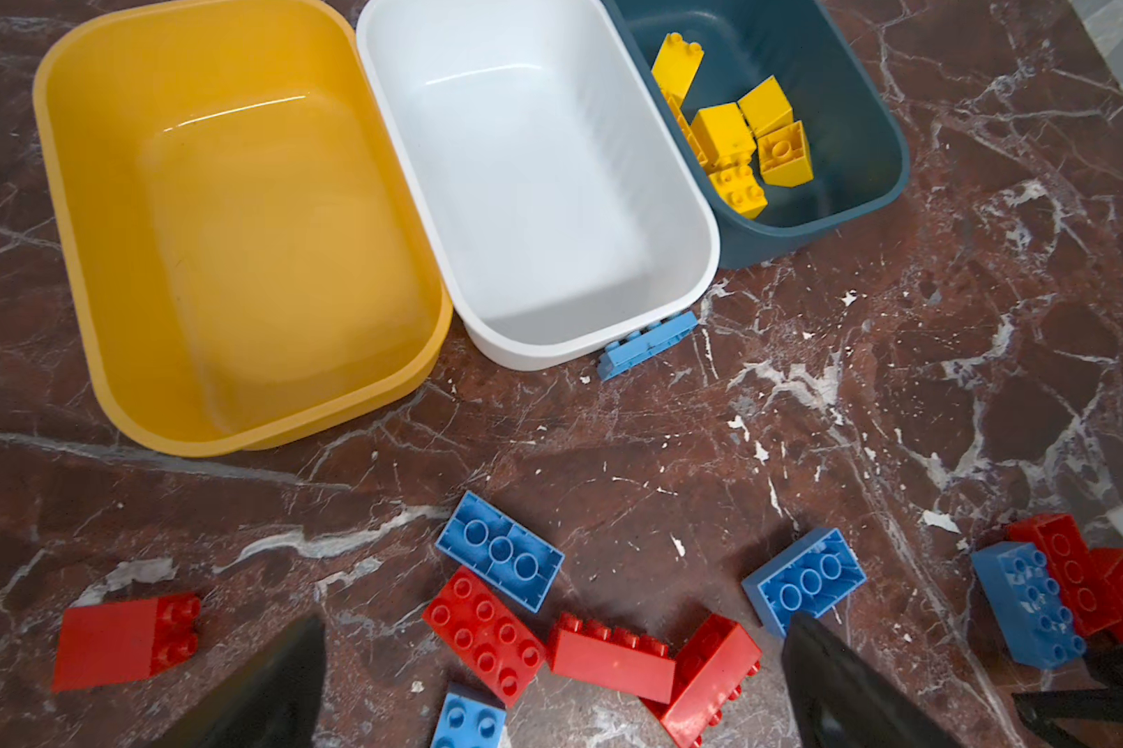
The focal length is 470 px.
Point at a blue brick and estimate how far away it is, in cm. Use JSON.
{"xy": [483, 539], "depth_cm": 25.5}
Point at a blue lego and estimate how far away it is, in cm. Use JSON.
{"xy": [813, 574], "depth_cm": 27.9}
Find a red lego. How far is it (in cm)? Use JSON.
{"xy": [120, 641], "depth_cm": 21.2}
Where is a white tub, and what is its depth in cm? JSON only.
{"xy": [571, 229], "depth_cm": 33.5}
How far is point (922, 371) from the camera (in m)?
0.351
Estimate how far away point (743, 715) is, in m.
0.271
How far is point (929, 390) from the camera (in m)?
0.348
